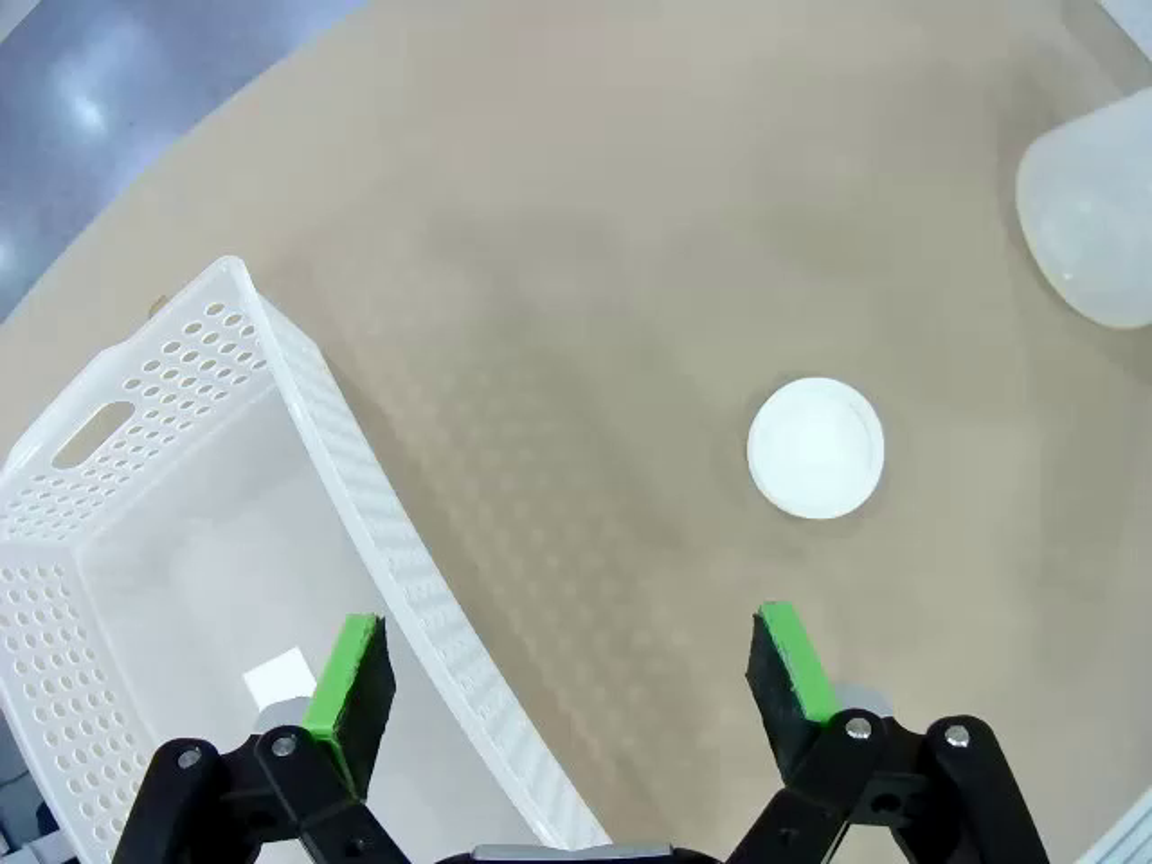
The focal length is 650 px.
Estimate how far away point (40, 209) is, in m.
1.28
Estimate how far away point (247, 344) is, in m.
0.24
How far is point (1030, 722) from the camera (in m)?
0.22
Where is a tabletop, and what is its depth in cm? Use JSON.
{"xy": [594, 236], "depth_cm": 26.9}
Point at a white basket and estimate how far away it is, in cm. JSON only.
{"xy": [368, 540], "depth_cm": 18.9}
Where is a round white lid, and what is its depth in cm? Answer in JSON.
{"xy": [818, 450], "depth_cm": 24.2}
